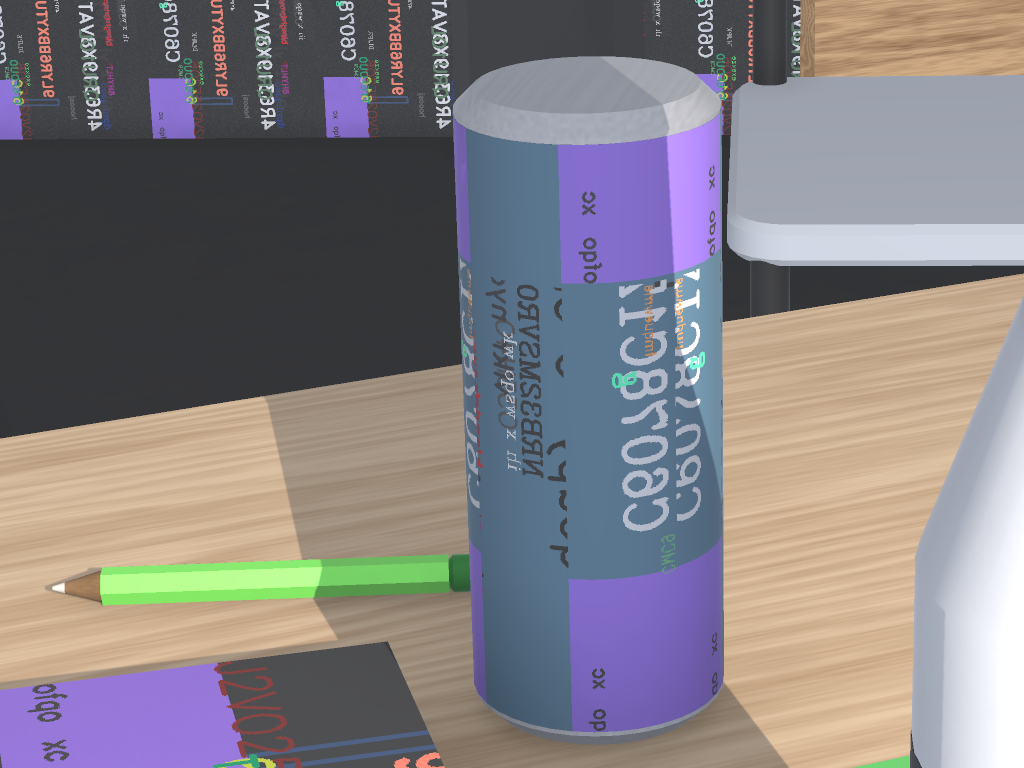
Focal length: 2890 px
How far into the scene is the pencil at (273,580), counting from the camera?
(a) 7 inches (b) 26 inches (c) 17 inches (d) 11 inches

b

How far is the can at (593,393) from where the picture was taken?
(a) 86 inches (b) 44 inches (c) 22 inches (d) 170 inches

c

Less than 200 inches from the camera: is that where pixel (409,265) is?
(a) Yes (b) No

a

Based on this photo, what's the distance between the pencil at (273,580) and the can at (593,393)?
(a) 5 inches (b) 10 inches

a

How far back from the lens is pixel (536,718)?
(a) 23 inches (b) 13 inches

a

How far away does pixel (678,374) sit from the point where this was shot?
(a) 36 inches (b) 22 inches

b

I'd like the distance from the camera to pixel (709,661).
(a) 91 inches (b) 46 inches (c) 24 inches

c

